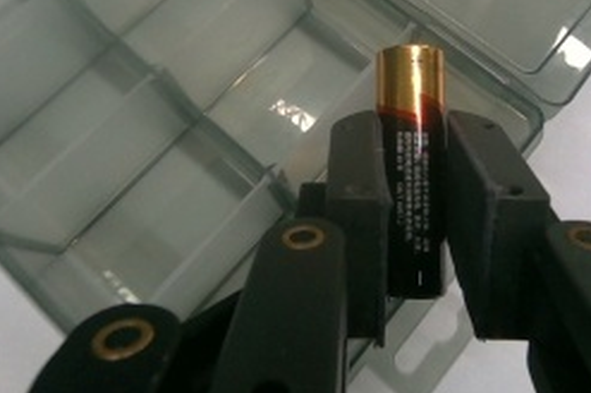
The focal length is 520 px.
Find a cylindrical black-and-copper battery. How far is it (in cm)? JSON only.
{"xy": [410, 65], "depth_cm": 9.0}
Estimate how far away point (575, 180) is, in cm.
18.5
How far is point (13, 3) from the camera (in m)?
0.21
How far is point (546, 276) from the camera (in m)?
0.07
